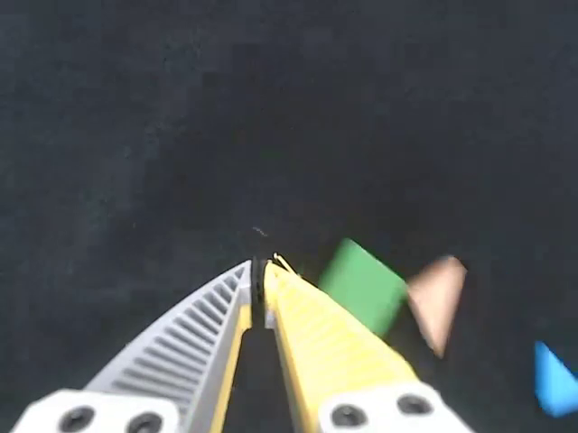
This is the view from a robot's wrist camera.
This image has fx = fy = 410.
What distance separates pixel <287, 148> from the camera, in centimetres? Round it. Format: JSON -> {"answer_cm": 19}
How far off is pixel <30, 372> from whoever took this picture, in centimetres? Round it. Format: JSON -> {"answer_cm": 16}
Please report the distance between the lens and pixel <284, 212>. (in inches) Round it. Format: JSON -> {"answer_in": 8}
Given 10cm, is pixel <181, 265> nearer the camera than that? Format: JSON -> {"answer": false}
